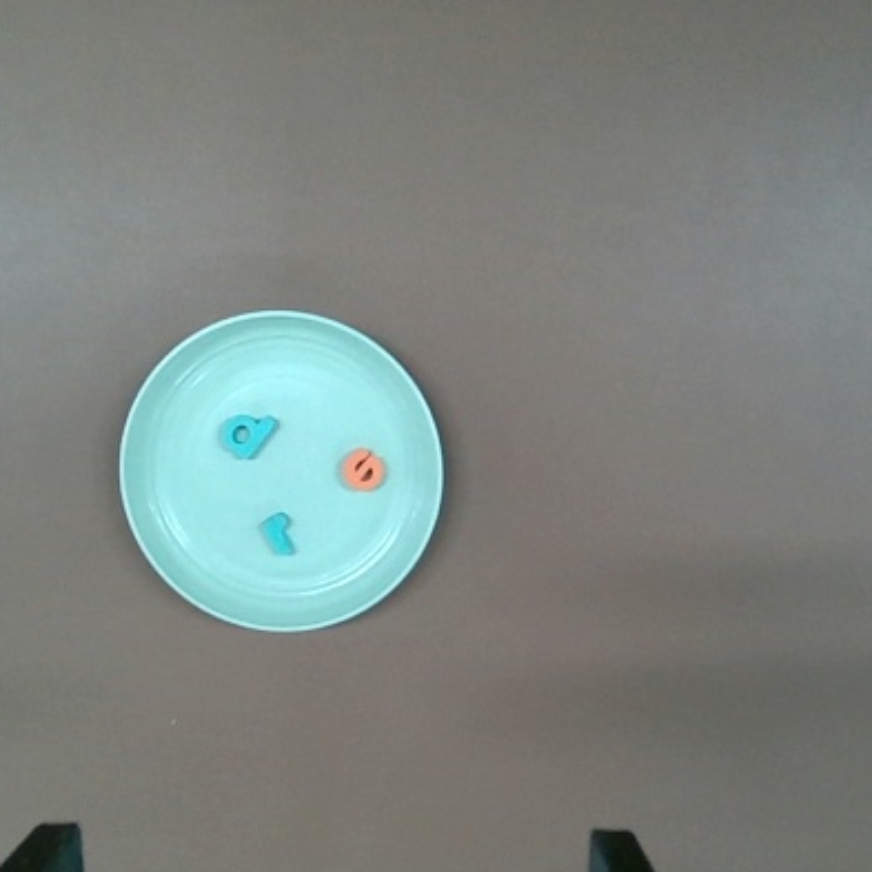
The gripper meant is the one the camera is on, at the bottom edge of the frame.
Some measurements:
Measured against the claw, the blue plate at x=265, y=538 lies left.
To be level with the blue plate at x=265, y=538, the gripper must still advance 0.395 meters.
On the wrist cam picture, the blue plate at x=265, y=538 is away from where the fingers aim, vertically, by 0.013 meters up.
